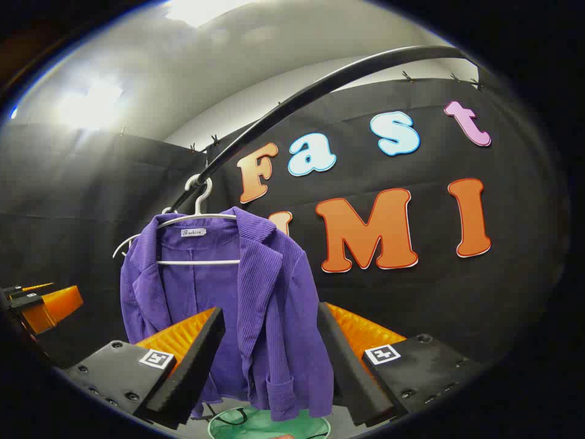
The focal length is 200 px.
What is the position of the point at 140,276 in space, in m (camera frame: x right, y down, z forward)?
(-0.293, 0.127, 0.283)

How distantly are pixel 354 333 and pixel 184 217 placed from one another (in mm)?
364

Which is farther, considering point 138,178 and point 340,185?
point 138,178

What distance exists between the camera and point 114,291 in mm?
652

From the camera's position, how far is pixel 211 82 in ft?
6.146

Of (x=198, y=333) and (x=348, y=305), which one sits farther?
(x=348, y=305)

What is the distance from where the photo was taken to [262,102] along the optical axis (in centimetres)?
198.5

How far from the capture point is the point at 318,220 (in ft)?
2.643

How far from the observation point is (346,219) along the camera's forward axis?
74.3cm

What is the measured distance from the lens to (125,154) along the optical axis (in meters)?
0.867

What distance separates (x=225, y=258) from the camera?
0.358m

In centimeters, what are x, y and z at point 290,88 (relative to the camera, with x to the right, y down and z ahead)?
(4.0, -173.5, 180.9)

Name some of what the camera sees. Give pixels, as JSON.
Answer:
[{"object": "green hamper", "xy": [265, 424]}]

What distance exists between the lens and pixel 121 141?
2.753 ft

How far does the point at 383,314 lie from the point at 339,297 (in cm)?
20.0

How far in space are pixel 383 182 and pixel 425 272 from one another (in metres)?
0.404

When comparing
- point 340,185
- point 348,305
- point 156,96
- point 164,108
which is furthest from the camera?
point 164,108

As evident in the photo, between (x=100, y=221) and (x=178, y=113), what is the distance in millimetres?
2629
